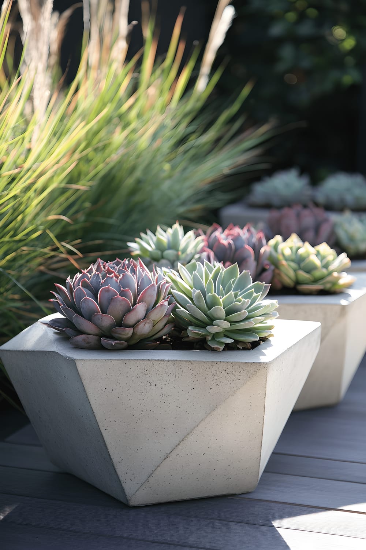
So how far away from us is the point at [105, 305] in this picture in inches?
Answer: approx. 45.8 inches
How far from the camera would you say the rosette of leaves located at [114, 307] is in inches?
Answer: approx. 45.3 inches
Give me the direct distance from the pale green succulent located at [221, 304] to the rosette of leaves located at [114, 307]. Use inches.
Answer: approx. 5.5 inches
